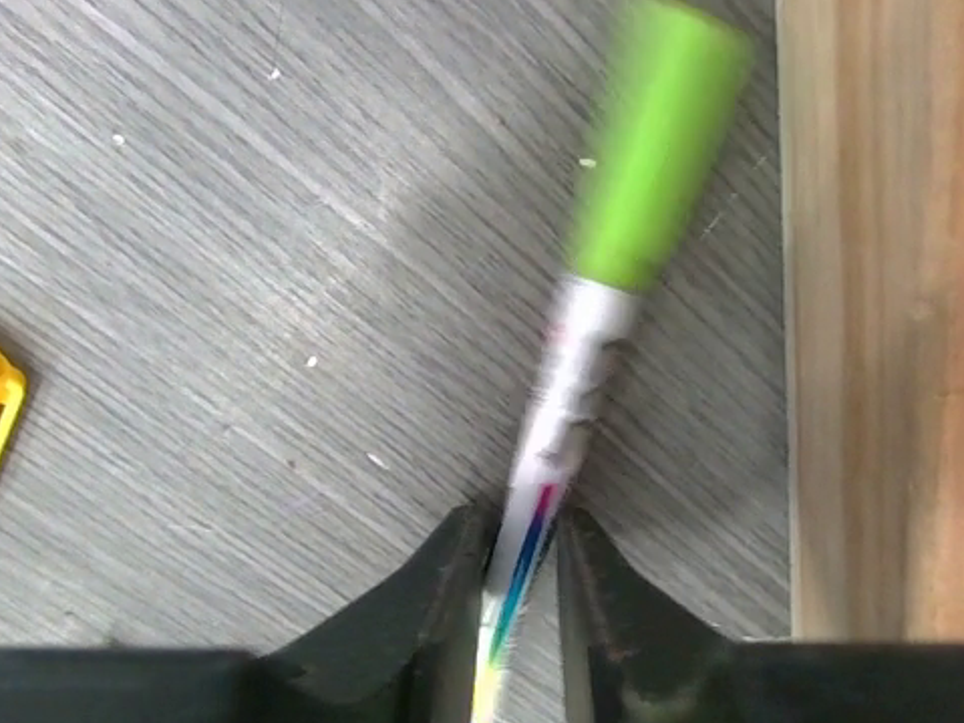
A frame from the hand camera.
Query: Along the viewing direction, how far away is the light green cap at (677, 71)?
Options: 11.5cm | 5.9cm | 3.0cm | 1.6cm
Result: 11.5cm
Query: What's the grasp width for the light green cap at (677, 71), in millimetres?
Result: 18mm
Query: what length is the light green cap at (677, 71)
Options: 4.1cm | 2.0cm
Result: 4.1cm
